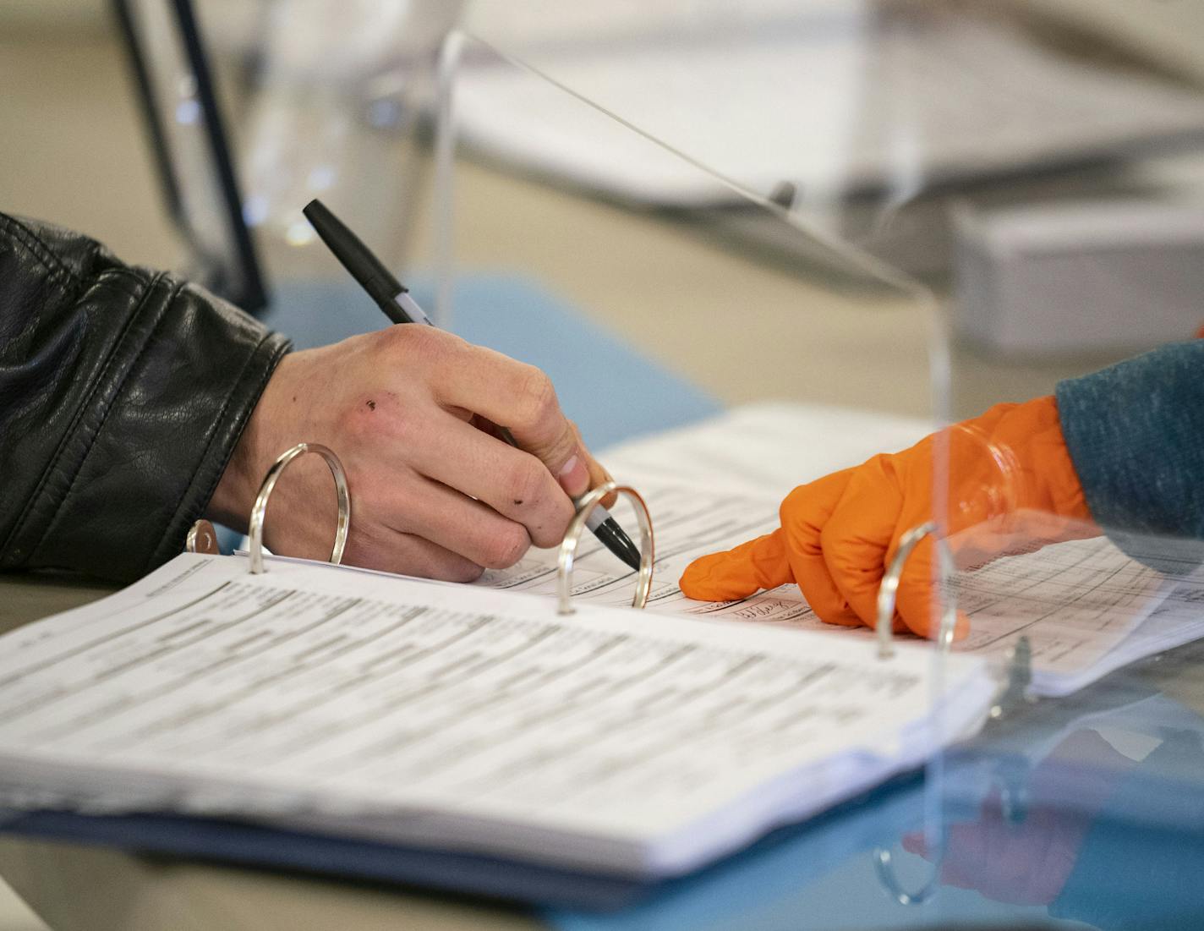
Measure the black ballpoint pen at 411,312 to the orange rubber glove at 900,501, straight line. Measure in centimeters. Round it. 18
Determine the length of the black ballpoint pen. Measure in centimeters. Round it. 16
